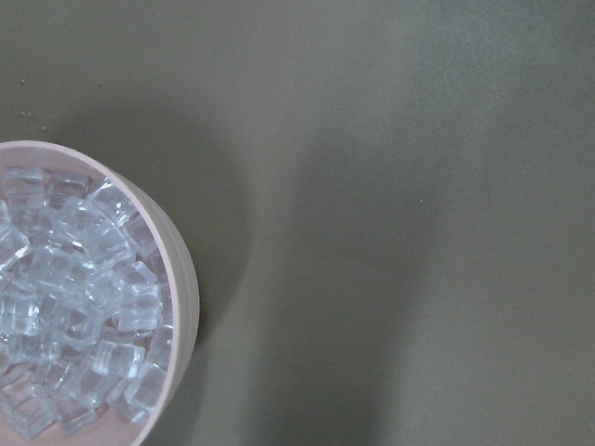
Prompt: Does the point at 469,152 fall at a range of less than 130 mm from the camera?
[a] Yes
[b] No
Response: [b] No

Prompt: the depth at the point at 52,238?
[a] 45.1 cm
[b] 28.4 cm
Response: [b] 28.4 cm

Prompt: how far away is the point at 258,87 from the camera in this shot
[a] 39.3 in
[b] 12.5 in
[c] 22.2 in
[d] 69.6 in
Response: [b] 12.5 in

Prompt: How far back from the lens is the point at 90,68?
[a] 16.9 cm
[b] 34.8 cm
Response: [b] 34.8 cm

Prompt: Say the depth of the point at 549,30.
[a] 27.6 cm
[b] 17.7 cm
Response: [a] 27.6 cm

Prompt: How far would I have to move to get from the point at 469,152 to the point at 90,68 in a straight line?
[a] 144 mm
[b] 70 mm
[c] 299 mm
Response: [c] 299 mm

